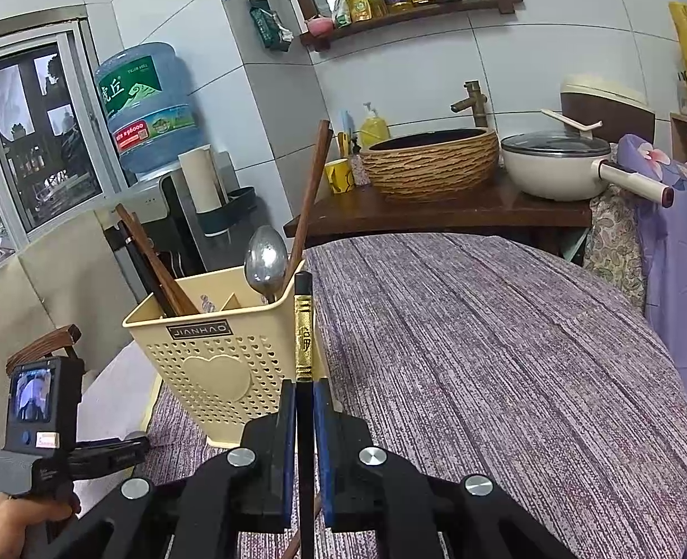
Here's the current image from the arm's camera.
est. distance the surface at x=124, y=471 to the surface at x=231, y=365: 8.3 inches
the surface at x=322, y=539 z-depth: 7.7 inches
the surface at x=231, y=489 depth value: 2.5 inches
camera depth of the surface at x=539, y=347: 12.4 inches
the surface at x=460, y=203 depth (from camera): 30.1 inches
